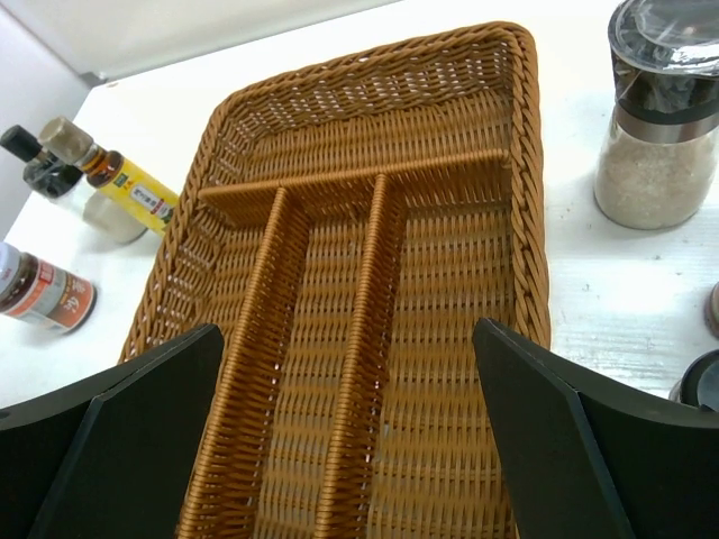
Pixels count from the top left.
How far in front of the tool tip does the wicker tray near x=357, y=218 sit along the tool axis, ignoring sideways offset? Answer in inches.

about 7.3 inches

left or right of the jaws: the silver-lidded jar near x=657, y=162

right

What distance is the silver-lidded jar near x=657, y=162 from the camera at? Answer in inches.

about 9.2 inches

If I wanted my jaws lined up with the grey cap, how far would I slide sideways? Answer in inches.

8.8 inches left

